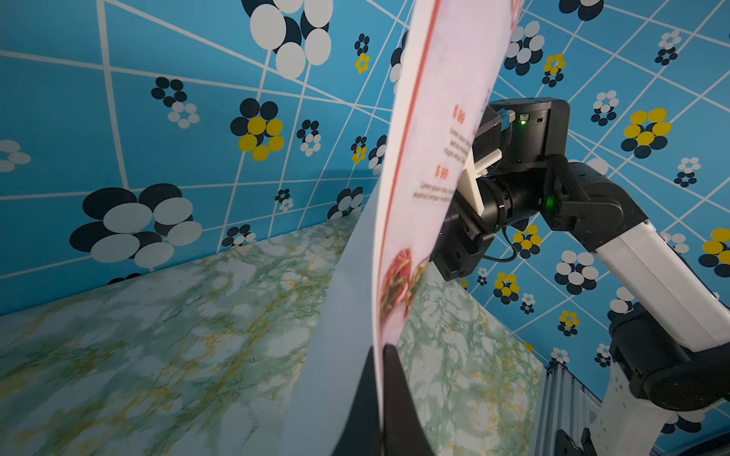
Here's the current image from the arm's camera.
What's the distance to the paper near (435, 118) from the camera position? I need it in m.
Answer: 0.081 m
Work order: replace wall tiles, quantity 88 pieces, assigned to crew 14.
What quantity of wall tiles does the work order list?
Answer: The work order lists 88 pieces of wall tile.
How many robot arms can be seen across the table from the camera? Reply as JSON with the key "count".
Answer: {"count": 1}
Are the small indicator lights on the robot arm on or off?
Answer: On, glowing green
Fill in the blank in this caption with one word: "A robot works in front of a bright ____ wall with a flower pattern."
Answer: Blue
